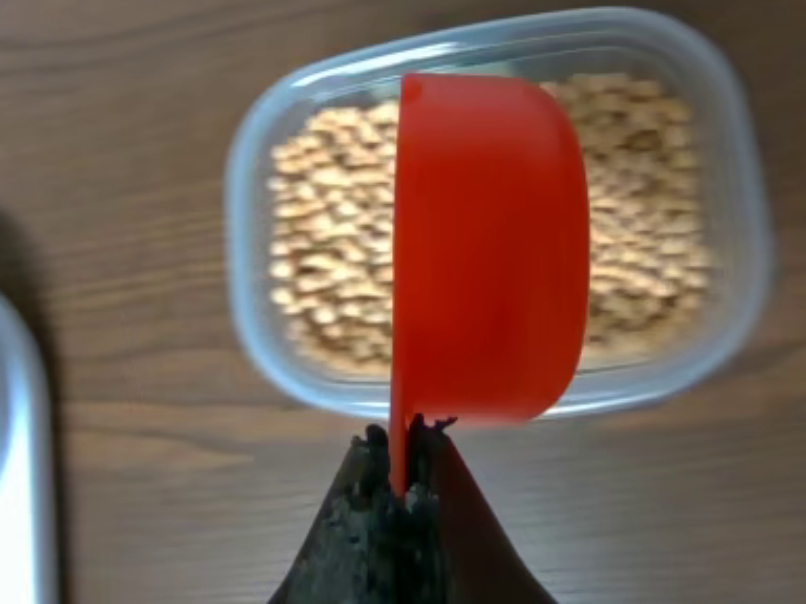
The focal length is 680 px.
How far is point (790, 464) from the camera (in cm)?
23.6
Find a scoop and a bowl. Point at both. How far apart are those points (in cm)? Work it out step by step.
Scoop: at (494, 191), depth ≈ 9.5 cm
Bowl: at (605, 40), depth ≈ 20.7 cm
Offset across the image ≈ 7.6 cm
Depth offset = 20.7 - 9.5 = 11.2 cm
Straight-line distance = √(offset across the image² + depth offset²) = √(7.6² + 11.2²) = 13.5 cm
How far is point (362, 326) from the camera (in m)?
0.228
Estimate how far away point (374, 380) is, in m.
0.216
